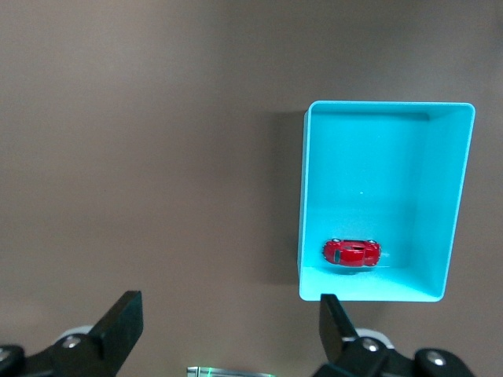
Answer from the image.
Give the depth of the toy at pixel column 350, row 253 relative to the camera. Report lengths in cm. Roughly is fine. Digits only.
54
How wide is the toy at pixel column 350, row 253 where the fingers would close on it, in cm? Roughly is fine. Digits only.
5
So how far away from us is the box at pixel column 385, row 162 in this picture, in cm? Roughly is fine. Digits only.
55
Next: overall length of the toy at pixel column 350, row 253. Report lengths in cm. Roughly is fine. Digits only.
10
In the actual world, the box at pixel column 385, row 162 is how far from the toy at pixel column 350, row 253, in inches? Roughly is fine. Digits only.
7
